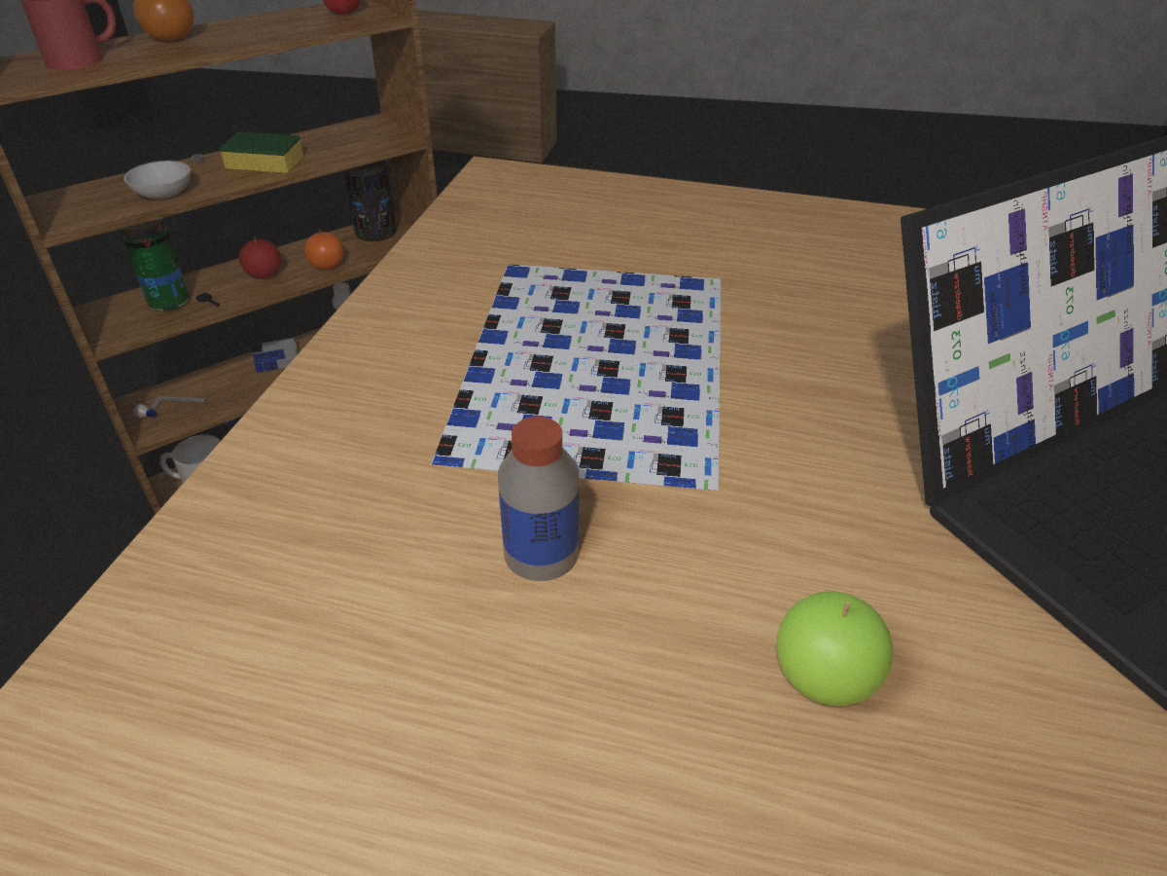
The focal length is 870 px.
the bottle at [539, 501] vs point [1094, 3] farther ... point [1094, 3]
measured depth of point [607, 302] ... 81 centimeters
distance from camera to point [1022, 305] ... 59 centimeters
